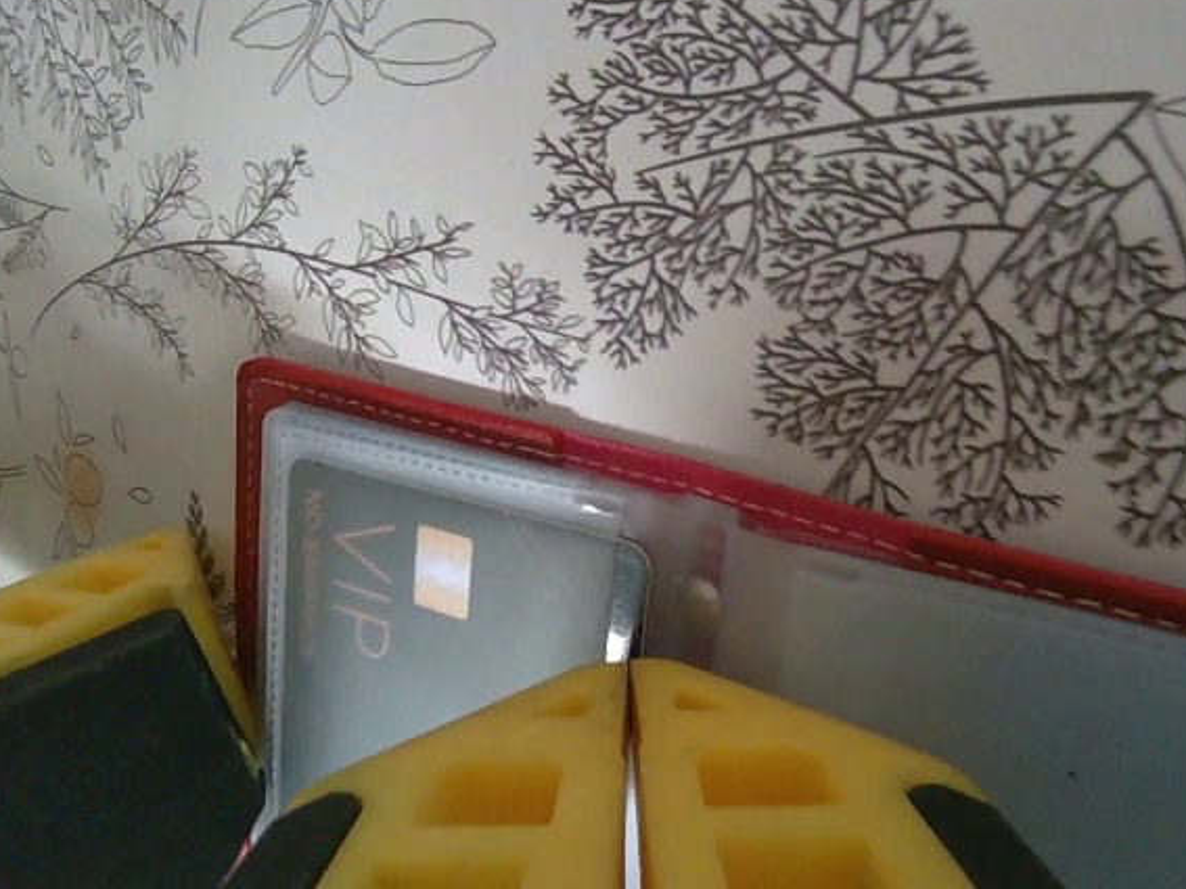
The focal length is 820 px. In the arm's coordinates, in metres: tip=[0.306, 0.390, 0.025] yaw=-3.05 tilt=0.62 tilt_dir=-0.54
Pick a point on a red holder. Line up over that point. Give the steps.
Red holder: pixel (864, 523)
Spot straight below the gripper: (662, 670)
Gap right in the picture ~ 0.024 m
Gap up in the picture ~ 0.021 m
Picture right, in the arm's axes = (cos(yaw), sin(yaw)) = (cos(-3.05), sin(-3.05)) = (-0.996, -0.091)
Picture up, in the arm's axes = (-sin(yaw), cos(yaw)) = (0.091, -0.996)
Move = gap right * picture right + gap up * picture up = 0.024 * (-0.996, -0.091) + 0.021 * (0.091, -0.996) = (-0.022, -0.023) m
Goal = tip + move = (0.306, 0.390) + (-0.022, -0.023) = (0.284, 0.367) m
Distance to move = sqrt((-0.022)**2 + (-0.023)**2) = 0.032 m
Lined up before the move (within 0.02 m)? 0.032 >= 0.02, so no
